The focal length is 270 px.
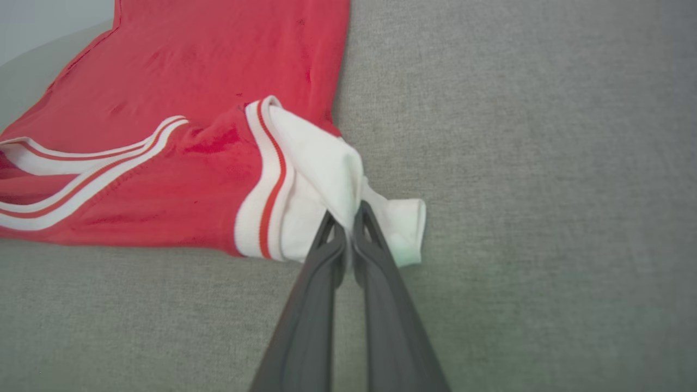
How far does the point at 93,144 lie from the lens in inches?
8.30

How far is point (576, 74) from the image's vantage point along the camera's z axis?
5.86 inches

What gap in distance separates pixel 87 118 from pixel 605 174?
1.241 feet

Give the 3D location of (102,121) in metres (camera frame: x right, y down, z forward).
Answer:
(-0.212, -0.062, 0.222)

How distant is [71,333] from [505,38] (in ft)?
1.08

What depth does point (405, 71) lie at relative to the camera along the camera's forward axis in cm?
17.2

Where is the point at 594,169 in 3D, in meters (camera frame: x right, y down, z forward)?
(0.121, -0.012, 0.125)

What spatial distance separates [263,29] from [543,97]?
21.5 centimetres

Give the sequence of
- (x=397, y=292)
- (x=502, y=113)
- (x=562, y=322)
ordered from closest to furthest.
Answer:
(x=397, y=292)
(x=562, y=322)
(x=502, y=113)

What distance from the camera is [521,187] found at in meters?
0.13

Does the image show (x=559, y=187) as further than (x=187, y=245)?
No

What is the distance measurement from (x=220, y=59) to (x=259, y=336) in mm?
216

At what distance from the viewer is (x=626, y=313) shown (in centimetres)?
10.0

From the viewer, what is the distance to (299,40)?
20.4 cm

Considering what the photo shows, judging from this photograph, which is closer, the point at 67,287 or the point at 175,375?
the point at 175,375

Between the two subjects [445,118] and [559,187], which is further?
[445,118]

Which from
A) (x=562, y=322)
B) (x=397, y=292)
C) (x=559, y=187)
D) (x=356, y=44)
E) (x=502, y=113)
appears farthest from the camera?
(x=356, y=44)

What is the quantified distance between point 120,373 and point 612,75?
0.32 meters

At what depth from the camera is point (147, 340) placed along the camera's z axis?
13.8 cm

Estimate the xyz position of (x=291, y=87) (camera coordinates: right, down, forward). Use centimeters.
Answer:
(-3.8, -7.3, 18.3)

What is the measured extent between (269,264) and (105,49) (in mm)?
349

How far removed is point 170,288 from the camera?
5.72 inches

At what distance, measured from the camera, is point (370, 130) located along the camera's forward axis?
15.7 cm
